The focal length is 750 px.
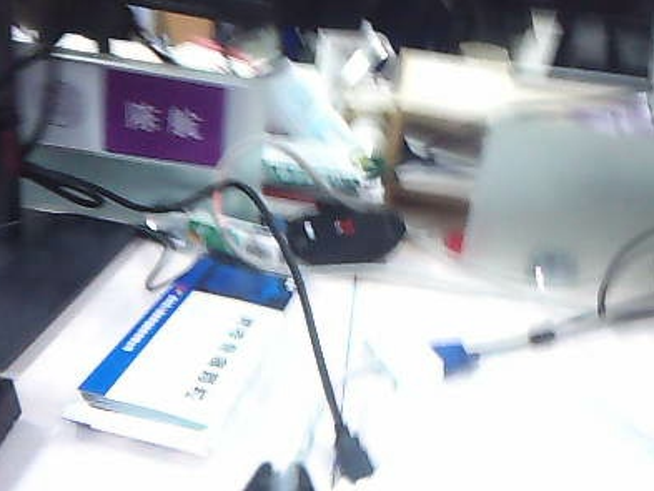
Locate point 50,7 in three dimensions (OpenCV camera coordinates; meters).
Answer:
(-0.230, -0.199, 0.628)

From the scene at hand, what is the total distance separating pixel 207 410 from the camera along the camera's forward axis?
48.7 centimetres

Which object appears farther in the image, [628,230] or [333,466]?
[628,230]

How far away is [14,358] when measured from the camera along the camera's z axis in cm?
54.0

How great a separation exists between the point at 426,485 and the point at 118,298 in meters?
0.290

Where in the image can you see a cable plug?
(353,456)

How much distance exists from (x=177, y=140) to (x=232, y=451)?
0.987ft

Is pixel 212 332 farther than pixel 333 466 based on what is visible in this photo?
Yes

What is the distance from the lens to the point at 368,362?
0.579 meters

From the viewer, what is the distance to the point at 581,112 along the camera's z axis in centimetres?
67.5

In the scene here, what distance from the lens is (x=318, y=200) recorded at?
723mm

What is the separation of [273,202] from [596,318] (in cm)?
31.2

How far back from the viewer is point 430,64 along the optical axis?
845 mm

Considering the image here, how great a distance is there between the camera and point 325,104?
77.8 centimetres

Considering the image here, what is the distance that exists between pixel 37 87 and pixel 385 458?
429 millimetres

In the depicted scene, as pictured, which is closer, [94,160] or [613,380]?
[613,380]

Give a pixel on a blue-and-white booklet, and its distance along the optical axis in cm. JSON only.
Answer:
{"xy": [183, 360], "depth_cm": 52.6}

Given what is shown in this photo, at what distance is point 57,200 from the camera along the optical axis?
0.710 m

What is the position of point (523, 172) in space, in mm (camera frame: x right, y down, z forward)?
(176, -66, 669)
